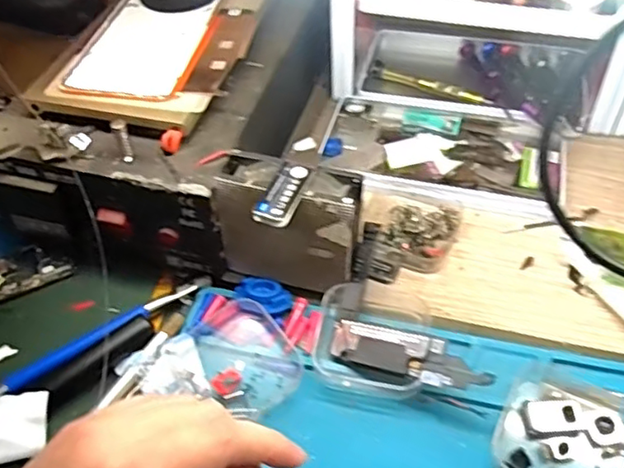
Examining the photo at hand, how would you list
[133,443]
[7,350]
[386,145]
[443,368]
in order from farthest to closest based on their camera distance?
1. [386,145]
2. [7,350]
3. [443,368]
4. [133,443]

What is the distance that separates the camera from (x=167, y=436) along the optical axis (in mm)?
237

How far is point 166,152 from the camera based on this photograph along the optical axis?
358 millimetres

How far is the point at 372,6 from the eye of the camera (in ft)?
1.51

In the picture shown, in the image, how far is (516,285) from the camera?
0.40m

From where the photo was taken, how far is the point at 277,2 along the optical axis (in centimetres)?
44.6

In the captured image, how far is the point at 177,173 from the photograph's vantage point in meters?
0.35

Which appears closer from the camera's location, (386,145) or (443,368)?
(443,368)

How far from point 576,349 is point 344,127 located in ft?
0.80

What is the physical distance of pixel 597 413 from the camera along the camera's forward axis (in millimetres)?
325

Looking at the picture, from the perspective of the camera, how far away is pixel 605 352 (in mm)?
362

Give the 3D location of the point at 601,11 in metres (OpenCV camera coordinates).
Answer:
(0.197, -0.154, 0.425)

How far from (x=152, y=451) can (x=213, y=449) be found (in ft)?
0.08

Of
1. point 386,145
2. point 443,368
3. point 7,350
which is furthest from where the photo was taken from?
point 386,145

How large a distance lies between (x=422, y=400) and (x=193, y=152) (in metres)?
0.19

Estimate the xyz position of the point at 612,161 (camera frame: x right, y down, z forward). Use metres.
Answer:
(0.223, -0.056, 0.470)

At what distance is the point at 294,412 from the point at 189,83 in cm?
21.1

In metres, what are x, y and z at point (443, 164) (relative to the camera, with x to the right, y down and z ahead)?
(0.097, -0.054, 0.467)

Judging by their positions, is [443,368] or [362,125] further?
[362,125]

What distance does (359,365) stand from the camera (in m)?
0.35

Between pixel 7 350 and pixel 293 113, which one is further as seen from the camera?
pixel 293 113

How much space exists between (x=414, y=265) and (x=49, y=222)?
0.24 meters

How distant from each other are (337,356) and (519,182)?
200mm
